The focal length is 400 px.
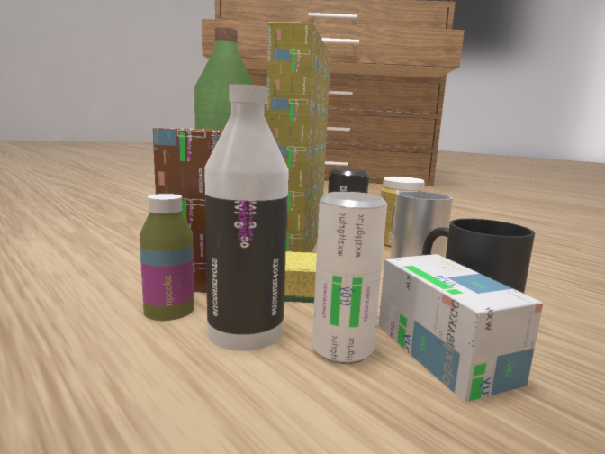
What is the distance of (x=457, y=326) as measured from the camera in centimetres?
28.6

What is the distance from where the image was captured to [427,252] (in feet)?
1.513

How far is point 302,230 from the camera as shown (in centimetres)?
52.8

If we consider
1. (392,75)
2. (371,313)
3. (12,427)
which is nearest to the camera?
(12,427)

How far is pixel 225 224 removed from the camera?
1.044 feet

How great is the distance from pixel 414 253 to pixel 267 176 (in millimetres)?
293

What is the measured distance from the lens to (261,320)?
1.114ft

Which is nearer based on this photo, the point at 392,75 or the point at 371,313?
the point at 371,313

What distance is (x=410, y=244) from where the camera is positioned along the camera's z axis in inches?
21.05

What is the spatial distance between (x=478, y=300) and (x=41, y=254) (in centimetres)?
55.6

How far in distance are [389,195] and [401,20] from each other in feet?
3.193

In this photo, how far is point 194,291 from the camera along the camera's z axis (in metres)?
0.457

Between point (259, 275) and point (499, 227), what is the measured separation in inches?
10.60

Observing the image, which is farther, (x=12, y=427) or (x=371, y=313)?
(x=371, y=313)

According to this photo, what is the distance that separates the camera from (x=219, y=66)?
0.548 m

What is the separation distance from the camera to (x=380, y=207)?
0.300 metres

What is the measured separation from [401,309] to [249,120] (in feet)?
0.670

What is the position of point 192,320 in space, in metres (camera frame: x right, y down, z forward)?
(-0.106, 0.090, 0.392)

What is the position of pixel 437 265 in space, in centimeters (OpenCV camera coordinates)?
(12.2, 3.5, 36.1)

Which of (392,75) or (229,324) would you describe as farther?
(392,75)

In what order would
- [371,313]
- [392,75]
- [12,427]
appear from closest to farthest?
1. [12,427]
2. [371,313]
3. [392,75]

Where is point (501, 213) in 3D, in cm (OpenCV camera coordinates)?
(49.9, -3.3, 100.1)

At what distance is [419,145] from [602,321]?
43.08 inches
